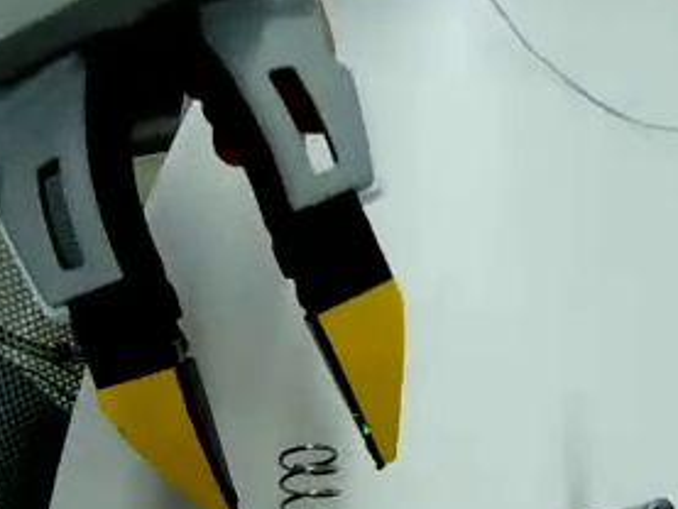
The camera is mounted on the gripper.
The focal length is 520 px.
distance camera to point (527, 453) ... 18.7cm.
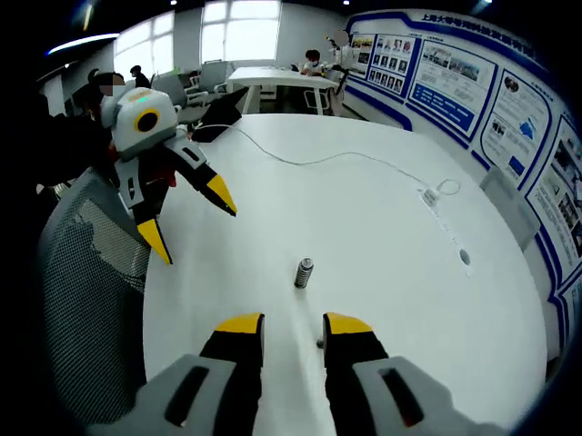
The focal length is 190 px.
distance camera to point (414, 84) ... 171.0cm.
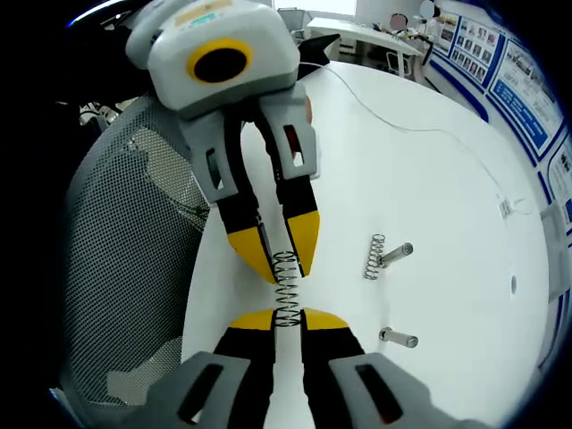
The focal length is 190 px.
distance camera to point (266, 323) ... 8.5cm.
